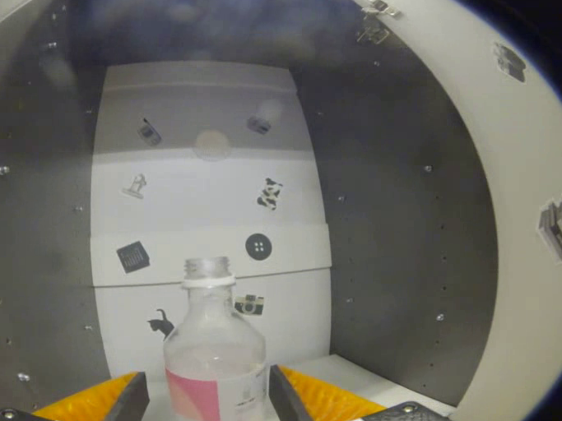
Camera distance of the smooth white shelf located at <341, 378>? (Unit: mm) -> 298
What is the distance between the camera and the spot at <175, 382>? (Unit: mm) -> 106
Give the depth of the spot at <351, 86> relative to the camera. (Unit: mm) -> 346
Farther one, the spot at <434, 228> or the spot at <26, 76>? -> spot at <434, 228>
For this image, is the camera closer to the spot at <315, 216> or not, when compared with the spot at <409, 189>? (yes/no) -> No
